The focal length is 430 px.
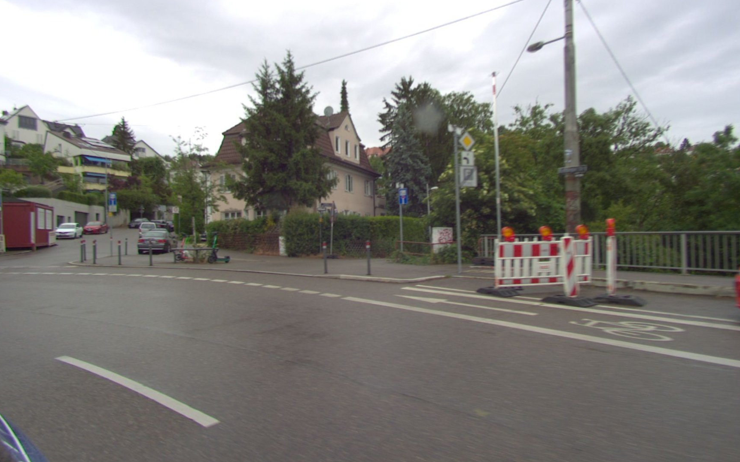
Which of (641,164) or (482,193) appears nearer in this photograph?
(482,193)

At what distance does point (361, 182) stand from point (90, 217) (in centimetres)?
4049

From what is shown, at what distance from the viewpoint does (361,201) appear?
4018cm

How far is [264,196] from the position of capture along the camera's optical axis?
27304 mm

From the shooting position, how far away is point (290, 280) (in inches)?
461

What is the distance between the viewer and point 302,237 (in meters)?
22.8

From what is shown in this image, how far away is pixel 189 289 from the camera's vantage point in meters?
10.2

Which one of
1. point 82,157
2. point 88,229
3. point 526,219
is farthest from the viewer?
point 82,157

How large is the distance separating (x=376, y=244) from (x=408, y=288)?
15.1 metres

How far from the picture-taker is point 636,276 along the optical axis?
10385mm

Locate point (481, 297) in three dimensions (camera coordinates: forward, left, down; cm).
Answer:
(856, -218, 126)

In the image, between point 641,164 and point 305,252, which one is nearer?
point 305,252

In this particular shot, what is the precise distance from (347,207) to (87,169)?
54426mm

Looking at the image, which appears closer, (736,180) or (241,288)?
(241,288)

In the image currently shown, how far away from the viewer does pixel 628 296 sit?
25.9 ft

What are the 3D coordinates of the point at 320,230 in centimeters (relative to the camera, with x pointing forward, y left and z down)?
(2317, 271, -2)

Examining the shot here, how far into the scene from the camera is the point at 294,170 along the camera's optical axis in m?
26.0

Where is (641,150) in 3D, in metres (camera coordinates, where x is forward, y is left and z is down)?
(31.58, -19.48, -5.64)

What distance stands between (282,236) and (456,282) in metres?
14.7

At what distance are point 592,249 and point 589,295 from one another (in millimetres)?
1167

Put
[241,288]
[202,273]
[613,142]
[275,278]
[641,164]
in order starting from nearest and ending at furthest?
[241,288] < [275,278] < [202,273] < [613,142] < [641,164]

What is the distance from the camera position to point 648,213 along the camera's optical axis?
35.0 meters

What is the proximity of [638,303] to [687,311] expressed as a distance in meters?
0.67
